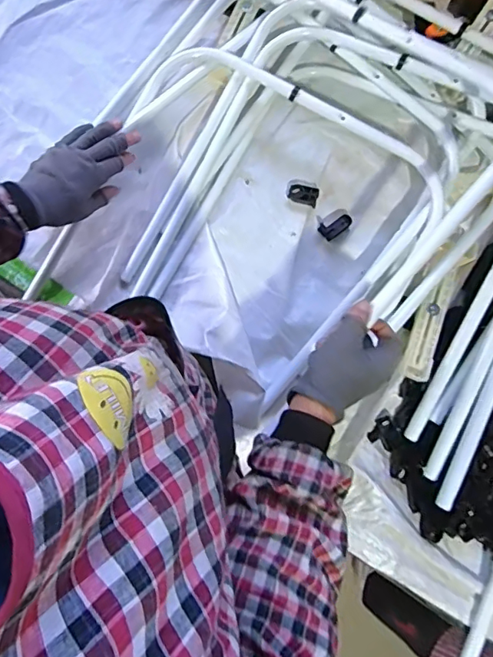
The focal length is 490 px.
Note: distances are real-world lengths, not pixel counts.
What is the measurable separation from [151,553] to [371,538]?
20.10 inches

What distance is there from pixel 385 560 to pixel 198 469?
482 mm

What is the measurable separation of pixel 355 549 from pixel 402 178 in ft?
1.608

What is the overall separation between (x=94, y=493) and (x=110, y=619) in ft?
0.142

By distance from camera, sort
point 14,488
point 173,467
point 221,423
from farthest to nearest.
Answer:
point 221,423 → point 173,467 → point 14,488

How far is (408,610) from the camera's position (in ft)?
3.901

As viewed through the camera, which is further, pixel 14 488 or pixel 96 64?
pixel 96 64

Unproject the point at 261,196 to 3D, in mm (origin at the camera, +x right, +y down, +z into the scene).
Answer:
(20, -189, 681)

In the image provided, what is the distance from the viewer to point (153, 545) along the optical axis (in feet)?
0.710

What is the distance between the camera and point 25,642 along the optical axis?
0.162 meters

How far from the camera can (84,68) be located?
2.141 ft

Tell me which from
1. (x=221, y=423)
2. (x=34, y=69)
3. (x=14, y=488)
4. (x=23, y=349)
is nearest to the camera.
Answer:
(x=14, y=488)

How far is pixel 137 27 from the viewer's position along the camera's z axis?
0.665m

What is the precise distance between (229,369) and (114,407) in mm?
401

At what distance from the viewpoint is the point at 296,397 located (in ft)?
1.608

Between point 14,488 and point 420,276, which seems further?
point 420,276

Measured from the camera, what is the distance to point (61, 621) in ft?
0.579

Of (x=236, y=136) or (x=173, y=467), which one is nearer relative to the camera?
(x=173, y=467)

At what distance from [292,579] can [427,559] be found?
33.7cm

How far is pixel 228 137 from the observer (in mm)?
645

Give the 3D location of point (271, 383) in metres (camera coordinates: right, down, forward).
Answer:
(0.030, 0.068, 0.667)

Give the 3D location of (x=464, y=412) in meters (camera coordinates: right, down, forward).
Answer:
(0.252, 0.093, 0.630)

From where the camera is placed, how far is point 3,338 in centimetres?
22.3
